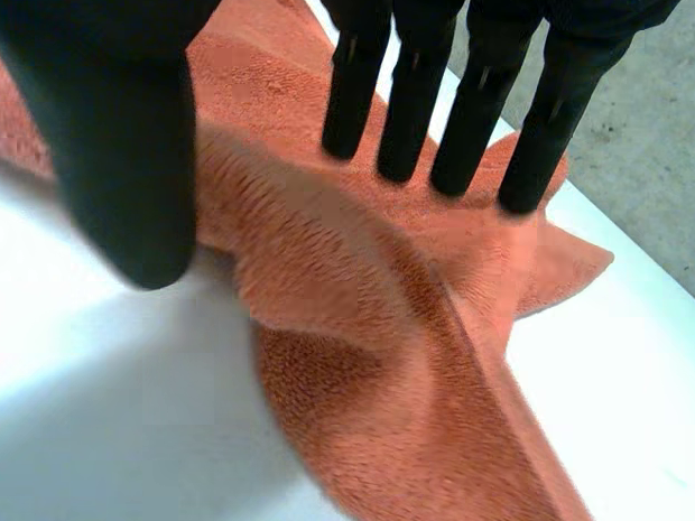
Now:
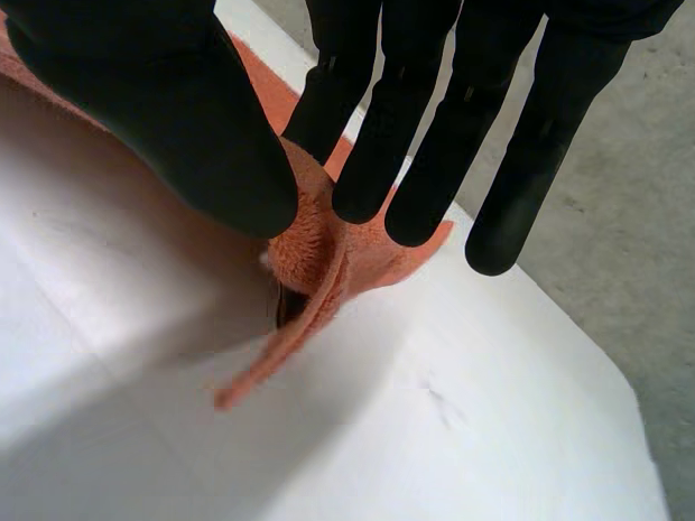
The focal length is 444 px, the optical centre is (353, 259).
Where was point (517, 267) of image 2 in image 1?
[693, 301]
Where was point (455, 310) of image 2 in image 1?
[657, 363]
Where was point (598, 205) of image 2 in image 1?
out of view
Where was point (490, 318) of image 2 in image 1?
[691, 371]
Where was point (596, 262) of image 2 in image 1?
out of view
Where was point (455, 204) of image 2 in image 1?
[617, 228]
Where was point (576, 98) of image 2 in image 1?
on the gripper
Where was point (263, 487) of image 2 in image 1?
out of view
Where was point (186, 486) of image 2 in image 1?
out of view
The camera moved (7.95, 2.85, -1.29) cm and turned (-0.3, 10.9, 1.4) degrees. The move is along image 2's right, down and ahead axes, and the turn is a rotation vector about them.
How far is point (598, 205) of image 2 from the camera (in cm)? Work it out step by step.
Match in image 1: out of view, so can't triangulate
Depth by eye ≈ 56.3 cm
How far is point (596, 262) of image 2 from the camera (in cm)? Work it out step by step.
Match in image 1: out of view, so can't triangulate
Depth by eye ≈ 58.1 cm
